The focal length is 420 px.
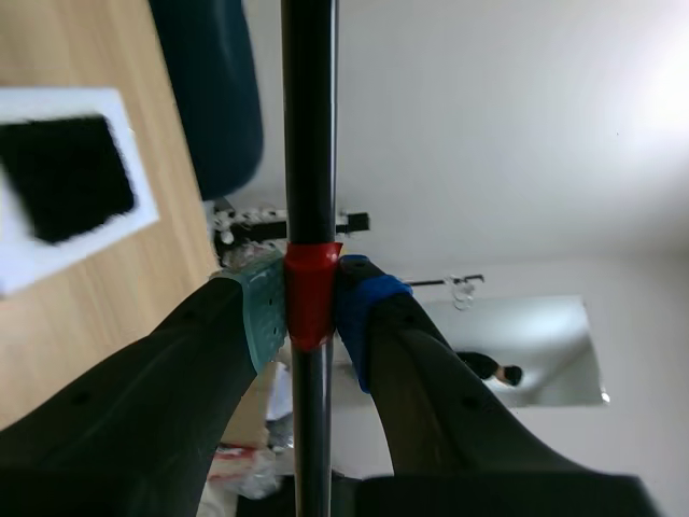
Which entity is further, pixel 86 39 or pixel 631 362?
pixel 631 362

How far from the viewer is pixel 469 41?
1.338 meters

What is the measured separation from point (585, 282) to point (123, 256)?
8.772 ft

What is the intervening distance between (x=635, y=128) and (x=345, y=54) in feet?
3.853

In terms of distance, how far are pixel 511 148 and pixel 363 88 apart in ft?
2.229

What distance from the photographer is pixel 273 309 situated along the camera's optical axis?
0.372 ft

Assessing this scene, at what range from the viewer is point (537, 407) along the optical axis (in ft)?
7.753

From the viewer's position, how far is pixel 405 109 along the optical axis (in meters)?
1.579

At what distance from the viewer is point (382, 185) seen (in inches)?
76.83

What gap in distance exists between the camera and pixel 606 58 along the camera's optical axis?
54.19 inches

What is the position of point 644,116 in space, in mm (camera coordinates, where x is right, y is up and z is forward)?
(1114, 529, 1578)

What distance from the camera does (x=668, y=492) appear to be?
2.057 m

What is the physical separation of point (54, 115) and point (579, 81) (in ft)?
5.335

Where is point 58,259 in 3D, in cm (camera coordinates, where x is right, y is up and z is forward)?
(-18.7, -0.2, 26.7)

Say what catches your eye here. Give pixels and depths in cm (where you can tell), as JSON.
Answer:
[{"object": "rod", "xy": [310, 129], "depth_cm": 10.2}, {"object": "red band", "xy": [313, 282]}]

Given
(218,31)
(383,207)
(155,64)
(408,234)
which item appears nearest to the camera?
(155,64)

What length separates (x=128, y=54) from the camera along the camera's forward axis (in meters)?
0.458

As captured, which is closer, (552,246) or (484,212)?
(484,212)
